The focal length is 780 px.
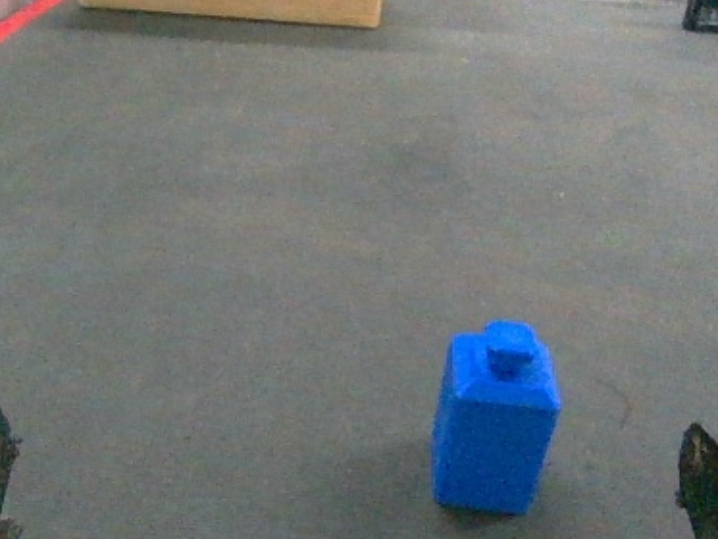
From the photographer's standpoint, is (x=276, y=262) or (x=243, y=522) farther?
(x=276, y=262)

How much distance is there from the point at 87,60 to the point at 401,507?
0.770 meters

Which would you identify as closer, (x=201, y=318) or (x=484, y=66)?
(x=201, y=318)

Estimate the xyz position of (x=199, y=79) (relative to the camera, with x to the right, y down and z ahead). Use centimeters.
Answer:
(-19.1, -22.6, 91.5)

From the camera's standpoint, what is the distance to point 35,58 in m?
0.939

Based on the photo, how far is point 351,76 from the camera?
96.2 centimetres

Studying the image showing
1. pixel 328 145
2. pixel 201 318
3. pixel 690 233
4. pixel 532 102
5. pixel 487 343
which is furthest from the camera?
pixel 532 102

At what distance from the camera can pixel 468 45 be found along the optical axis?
3.704ft

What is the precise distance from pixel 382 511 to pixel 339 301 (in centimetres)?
18.0

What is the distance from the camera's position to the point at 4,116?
0.774 m

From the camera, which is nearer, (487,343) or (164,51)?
(487,343)

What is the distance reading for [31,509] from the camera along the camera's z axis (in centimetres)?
35.3

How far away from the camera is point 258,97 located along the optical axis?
87.5 centimetres

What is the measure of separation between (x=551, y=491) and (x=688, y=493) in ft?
0.996

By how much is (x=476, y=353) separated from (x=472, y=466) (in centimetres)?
5.3

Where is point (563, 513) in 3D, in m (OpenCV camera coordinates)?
(0.097, 0.118, 0.384)

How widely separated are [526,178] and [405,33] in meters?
0.509

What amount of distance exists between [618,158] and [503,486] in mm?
511

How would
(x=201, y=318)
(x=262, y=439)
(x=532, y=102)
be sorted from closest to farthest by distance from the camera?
(x=262, y=439)
(x=201, y=318)
(x=532, y=102)

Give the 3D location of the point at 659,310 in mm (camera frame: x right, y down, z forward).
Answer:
(203, 29, 552)

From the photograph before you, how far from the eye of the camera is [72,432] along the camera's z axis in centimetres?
39.8

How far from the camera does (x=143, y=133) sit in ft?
2.491

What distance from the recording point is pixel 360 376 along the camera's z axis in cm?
46.0
